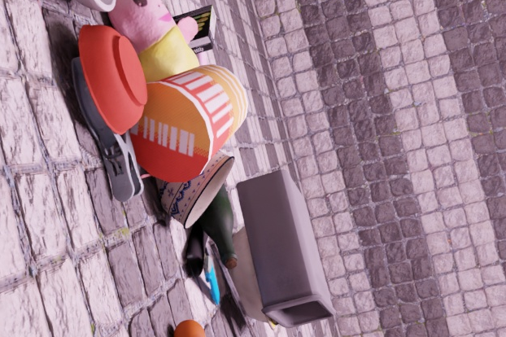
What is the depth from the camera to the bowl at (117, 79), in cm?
79.6
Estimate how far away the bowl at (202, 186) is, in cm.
98.5
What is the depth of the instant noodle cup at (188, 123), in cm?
91.1
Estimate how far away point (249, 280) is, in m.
1.28
